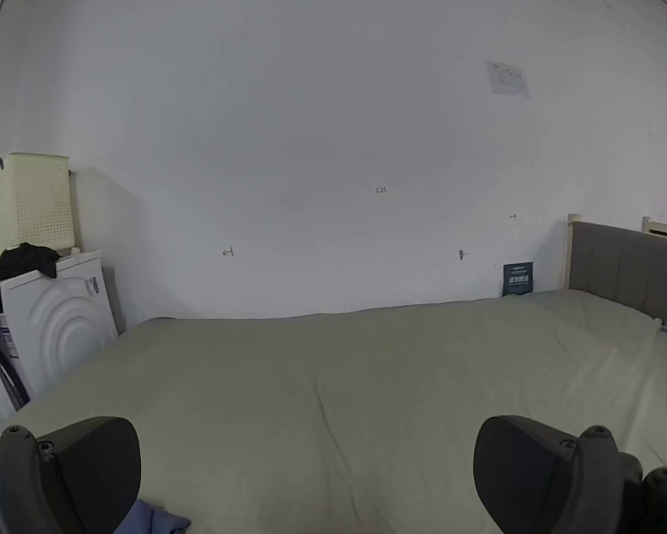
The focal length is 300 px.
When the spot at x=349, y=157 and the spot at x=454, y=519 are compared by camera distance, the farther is the spot at x=349, y=157.
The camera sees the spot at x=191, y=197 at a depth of 44.5 in.
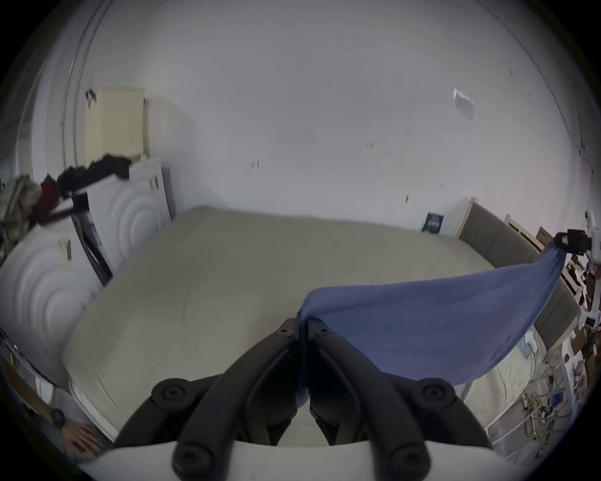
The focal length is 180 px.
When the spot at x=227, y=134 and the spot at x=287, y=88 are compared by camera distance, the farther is the spot at x=227, y=134.
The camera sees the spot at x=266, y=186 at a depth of 40.7 in.
